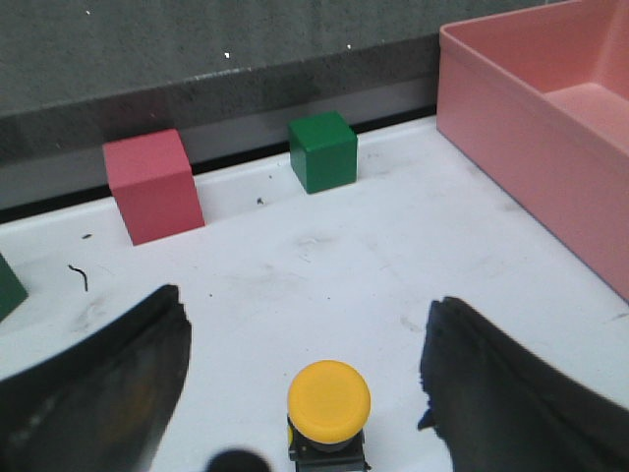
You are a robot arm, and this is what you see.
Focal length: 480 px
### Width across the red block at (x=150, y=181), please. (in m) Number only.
0.056

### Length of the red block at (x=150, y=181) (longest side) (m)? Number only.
0.086

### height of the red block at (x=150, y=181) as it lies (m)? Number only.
0.061

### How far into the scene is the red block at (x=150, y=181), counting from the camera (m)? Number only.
0.360

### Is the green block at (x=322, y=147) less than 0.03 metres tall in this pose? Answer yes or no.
no

